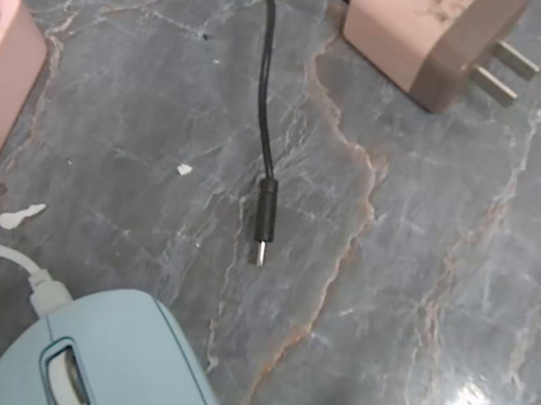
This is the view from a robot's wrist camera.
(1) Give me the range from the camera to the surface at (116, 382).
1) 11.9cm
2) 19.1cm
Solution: 1
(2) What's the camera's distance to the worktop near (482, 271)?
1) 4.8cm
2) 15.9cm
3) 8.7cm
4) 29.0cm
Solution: 2
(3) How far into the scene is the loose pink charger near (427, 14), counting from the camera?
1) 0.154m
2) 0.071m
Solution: 1
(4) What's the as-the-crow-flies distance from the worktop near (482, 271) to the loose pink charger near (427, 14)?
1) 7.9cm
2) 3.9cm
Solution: 1
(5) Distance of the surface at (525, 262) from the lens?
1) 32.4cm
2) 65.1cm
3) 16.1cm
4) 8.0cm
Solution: 3
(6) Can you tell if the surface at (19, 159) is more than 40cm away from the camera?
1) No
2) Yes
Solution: 1
